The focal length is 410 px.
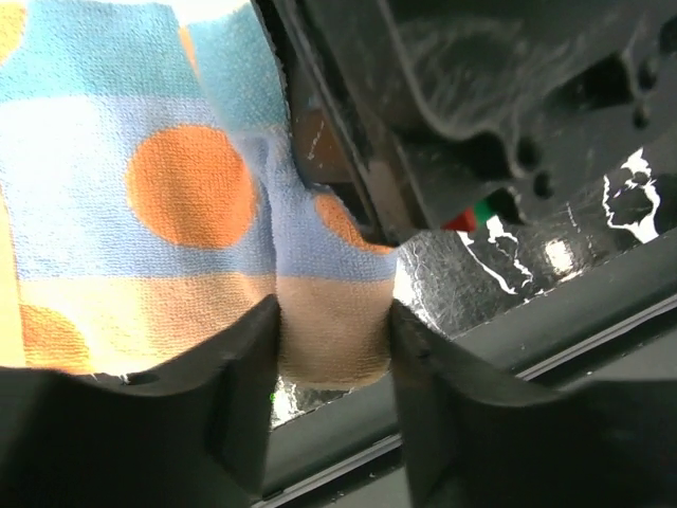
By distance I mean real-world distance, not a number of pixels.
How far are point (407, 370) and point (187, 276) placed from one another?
0.278ft

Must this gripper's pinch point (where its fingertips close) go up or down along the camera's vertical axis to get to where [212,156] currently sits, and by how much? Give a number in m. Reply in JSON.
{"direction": "up", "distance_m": 0.055}

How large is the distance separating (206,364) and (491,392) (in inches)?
2.19

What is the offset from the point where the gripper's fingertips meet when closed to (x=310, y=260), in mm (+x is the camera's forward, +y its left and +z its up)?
(-25, 7, 18)

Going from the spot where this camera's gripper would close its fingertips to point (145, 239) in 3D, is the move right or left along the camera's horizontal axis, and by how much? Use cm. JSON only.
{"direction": "left", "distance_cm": 6.6}

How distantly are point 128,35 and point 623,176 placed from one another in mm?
193

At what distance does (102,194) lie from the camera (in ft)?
0.458

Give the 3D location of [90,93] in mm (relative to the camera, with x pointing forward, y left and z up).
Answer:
(133, 82, 54)

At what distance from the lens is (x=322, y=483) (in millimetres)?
188

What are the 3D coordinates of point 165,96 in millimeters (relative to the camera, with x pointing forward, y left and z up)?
(137, 59, 54)

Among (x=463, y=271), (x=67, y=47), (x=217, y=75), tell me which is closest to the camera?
(x=217, y=75)

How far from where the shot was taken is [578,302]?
0.594 ft

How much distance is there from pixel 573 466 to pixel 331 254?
89 mm

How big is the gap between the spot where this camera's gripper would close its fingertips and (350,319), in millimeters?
23

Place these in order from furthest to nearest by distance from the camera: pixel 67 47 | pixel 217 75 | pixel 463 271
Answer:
pixel 463 271
pixel 67 47
pixel 217 75

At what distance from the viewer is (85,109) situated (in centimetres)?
13.4

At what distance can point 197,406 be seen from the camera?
0.214ft

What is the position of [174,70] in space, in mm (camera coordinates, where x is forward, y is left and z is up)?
(135, 55, 62)

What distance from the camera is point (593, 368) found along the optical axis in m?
0.183

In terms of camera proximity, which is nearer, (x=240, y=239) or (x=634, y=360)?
(x=240, y=239)

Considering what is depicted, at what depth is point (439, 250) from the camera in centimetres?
16.8

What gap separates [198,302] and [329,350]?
5.3 cm

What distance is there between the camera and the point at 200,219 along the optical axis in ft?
0.480

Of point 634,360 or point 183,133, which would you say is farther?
point 634,360

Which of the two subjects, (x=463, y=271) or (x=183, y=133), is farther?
(x=463, y=271)

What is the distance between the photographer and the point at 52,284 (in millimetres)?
143

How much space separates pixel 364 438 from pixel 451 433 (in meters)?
0.129
